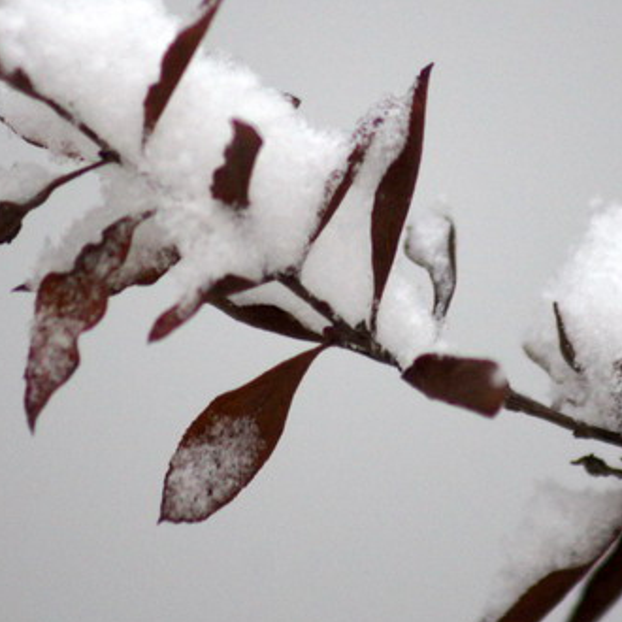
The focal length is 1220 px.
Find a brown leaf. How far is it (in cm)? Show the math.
Position in the image: (396, 191)
Edges: (372, 323), (426, 66)
Apparent span = sqrt((426 - 372)^2 + (323 - 66)^2) = 263 px
True span ≈ 4.3 cm
Distance from the camera = focal length * true span / apparent span = 1220 * 4.3 / 263 = 19.9 cm
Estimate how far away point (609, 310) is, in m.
0.23
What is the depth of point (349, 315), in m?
0.20
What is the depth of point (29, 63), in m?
0.18
